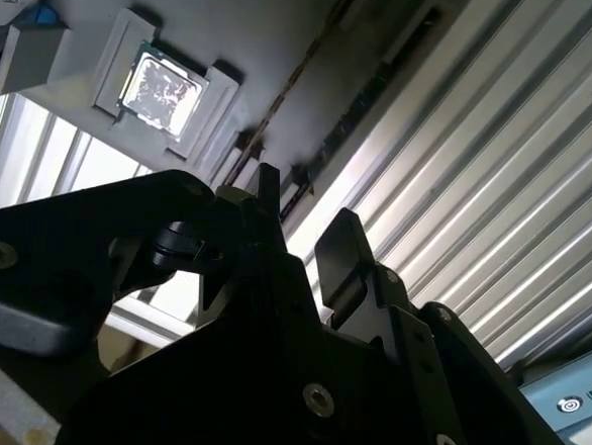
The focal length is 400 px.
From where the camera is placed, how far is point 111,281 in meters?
0.072

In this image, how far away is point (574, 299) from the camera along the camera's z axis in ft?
0.955

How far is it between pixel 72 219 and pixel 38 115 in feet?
0.623

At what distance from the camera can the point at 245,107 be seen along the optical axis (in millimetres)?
215

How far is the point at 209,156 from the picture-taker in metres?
0.225

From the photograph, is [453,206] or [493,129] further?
[453,206]

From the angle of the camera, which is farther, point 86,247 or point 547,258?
point 547,258

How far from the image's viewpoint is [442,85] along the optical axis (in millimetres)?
220

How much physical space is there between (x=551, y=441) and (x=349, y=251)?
0.069 metres

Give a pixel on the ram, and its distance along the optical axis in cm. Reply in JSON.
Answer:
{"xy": [305, 68], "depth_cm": 20.5}

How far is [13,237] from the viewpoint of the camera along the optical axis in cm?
6.9

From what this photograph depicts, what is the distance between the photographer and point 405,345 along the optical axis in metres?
0.085

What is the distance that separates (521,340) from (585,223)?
0.104 meters

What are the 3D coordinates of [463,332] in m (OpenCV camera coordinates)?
(0.044, 0.029, 0.106)

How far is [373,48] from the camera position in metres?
0.203

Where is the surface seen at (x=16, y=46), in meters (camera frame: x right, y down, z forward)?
(-0.120, -0.076, 0.167)

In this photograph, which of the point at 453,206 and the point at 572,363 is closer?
the point at 453,206

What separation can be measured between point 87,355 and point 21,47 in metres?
0.167
